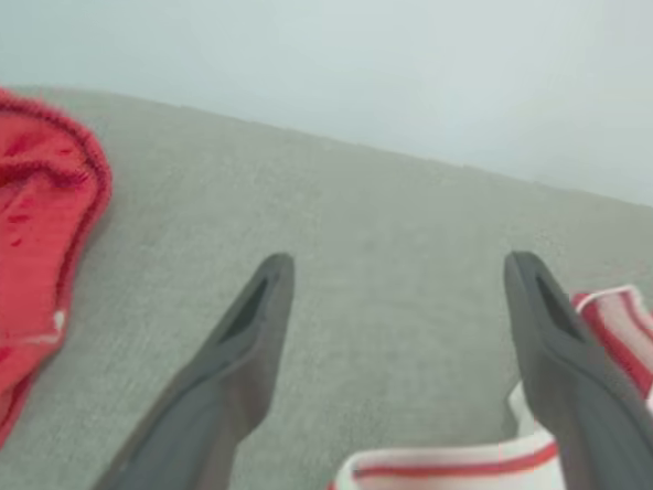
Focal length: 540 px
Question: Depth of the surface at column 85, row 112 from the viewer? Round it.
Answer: 37 cm.

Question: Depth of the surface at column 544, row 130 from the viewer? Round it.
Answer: 51 cm.

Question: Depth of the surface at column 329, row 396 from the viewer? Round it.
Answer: 20 cm.

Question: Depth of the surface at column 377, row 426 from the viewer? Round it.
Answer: 19 cm.

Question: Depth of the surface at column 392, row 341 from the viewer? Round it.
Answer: 23 cm.

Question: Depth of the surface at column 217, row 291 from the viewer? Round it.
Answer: 24 cm.

